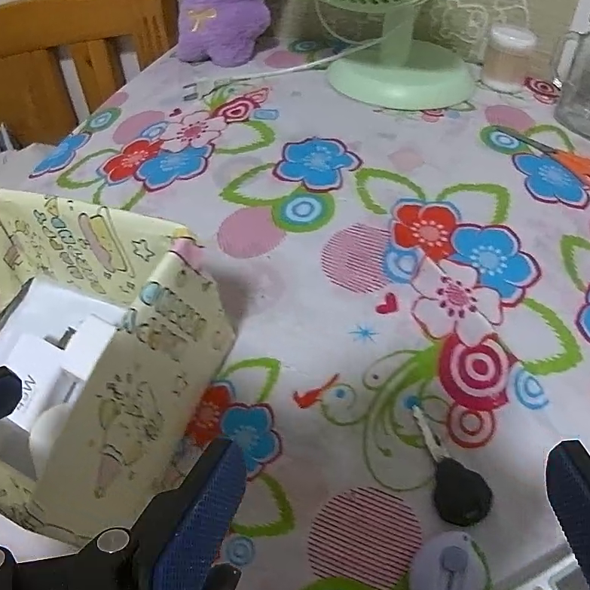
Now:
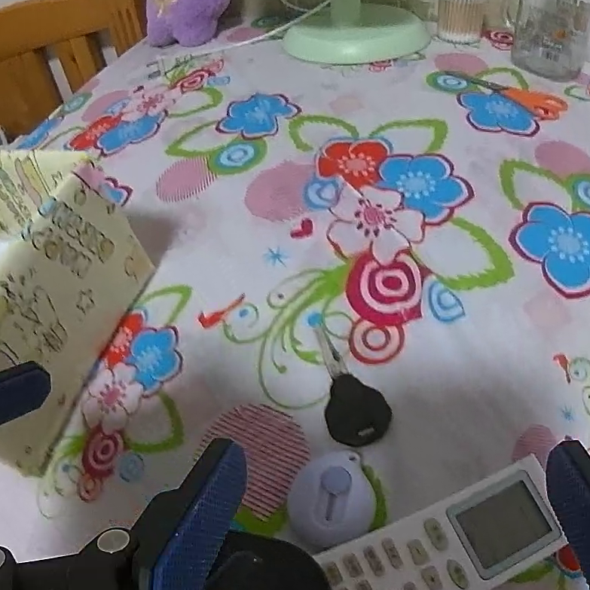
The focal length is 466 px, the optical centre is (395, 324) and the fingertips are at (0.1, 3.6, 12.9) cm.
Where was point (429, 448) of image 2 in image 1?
[524, 523]
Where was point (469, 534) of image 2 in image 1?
out of view
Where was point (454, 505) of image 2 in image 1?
[555, 574]
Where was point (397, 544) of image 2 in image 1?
out of view
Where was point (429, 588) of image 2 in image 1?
out of view
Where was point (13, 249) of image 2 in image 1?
[118, 345]
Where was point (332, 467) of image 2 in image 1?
[449, 547]
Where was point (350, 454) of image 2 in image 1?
[462, 534]
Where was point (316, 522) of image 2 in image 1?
out of view
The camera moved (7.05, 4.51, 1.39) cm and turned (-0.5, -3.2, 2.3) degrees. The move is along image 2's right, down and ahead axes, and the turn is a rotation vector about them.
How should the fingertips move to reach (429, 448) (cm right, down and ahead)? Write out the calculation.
Same point in image 1: (524, 523)
Lens distortion: too large to triangulate
Depth ≈ 21.2 cm
Right of the camera ≈ 1.6 cm
Down from the camera ≈ 5.8 cm
Offset = (right, down, depth) - fingertips = (1.6, 5.8, 21.2) - (0.1, 3.6, 12.9) = (1.5, 2.2, 8.3) cm
Between the fingers? no
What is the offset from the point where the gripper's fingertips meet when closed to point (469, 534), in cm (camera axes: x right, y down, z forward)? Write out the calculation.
Same point in image 1: out of view, so can't triangulate
Depth ≈ 17.3 cm
Right of the camera ≈ 3.0 cm
Down from the camera ≈ 8.5 cm
Offset = (right, down, depth) - fingertips = (3.0, 8.5, 17.3) - (0.1, 3.6, 12.9) = (2.9, 4.9, 4.4) cm
Between the fingers? no
